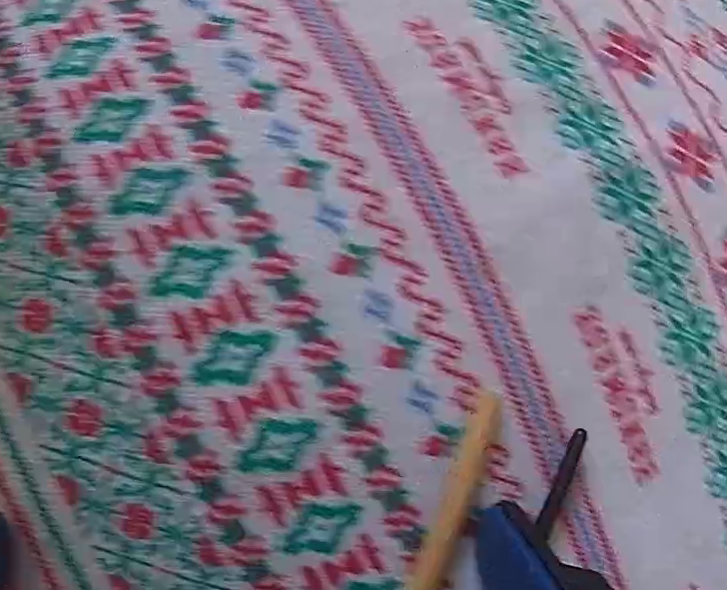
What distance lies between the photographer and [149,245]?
9.8 cm

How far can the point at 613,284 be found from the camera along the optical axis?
0.111 metres

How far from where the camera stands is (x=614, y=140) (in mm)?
116

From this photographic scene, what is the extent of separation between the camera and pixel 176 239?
0.098 metres

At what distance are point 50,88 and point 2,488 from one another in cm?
7.3

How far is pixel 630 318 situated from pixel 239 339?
7.3 centimetres

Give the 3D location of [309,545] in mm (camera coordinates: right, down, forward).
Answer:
(-8, 41, 95)

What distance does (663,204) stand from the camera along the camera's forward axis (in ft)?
0.380

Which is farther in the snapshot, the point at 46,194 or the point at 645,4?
the point at 645,4

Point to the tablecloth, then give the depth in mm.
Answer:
[148, 194], 99 mm

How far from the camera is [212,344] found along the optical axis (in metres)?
0.097

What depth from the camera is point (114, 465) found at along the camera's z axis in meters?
0.092

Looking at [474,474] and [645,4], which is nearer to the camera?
[474,474]

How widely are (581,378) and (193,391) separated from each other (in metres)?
0.069

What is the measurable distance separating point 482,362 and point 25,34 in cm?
10.6

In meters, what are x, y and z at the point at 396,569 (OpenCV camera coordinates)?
(0.007, 0.046, 0.097)

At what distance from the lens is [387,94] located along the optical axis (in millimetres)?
108
